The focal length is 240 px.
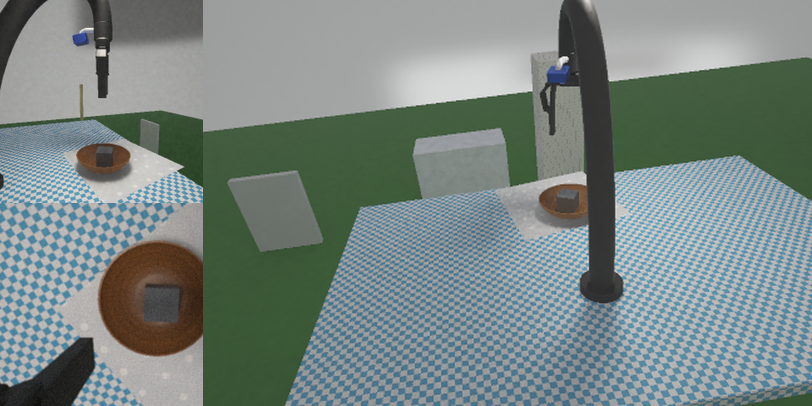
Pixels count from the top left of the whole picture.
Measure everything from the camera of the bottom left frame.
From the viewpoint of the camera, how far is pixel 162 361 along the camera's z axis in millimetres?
390

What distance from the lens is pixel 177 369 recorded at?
38.7cm

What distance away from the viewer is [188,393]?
39.1 cm

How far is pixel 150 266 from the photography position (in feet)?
1.173

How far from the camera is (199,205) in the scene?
0.328 m

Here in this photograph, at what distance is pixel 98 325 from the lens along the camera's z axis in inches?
15.86

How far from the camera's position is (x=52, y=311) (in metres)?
0.416

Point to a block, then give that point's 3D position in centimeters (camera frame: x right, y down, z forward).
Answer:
(161,302), at (8.2, -0.2, 31.9)

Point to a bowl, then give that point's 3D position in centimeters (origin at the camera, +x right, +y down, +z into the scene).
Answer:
(130, 293), at (4.7, -1.8, 37.5)

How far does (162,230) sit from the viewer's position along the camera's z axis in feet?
1.142

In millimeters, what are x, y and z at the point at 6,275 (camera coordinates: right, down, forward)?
(-142, -46, 421)
